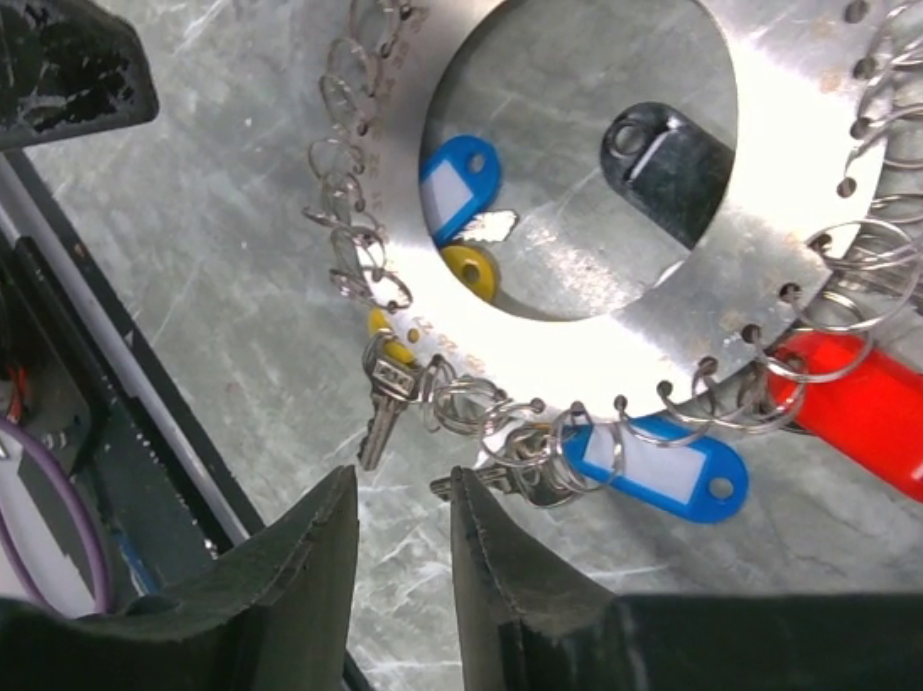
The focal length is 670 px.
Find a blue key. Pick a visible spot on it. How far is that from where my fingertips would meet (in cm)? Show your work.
Where the fingertips would meet: pixel (400, 482), depth ≈ 14.9 cm
Blue key: pixel (463, 174), depth ≈ 19.0 cm
Ahead = object depth - fingertip depth = 19.0 - 14.9 = 4.1 cm
Right of the fingertips ≈ 1.6 cm
Down from the fingertips ≈ -8.3 cm
Straight-line distance = √(ahead² + right² + down²) = √(4.1² + 1.6² + (-8.3)²) = 9.4 cm
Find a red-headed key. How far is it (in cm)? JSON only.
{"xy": [881, 415], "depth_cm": 13.8}
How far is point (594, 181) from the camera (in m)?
0.17
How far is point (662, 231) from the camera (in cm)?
16.5
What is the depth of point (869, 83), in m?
0.13
